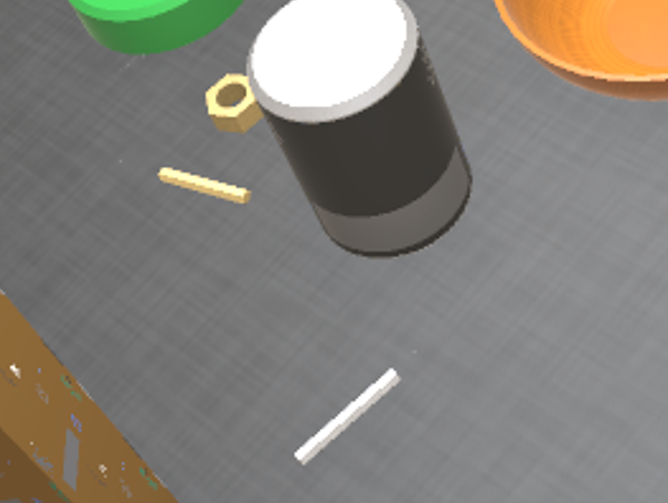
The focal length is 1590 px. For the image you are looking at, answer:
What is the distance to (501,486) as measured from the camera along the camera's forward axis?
645 mm

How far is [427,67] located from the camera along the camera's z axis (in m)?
0.66

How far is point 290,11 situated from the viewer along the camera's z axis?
672 mm

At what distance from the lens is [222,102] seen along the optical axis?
0.80 metres

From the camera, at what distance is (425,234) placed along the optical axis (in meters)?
0.71

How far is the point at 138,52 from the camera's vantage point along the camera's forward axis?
837 mm

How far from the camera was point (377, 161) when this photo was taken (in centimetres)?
66.2

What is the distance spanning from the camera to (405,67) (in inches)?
25.19
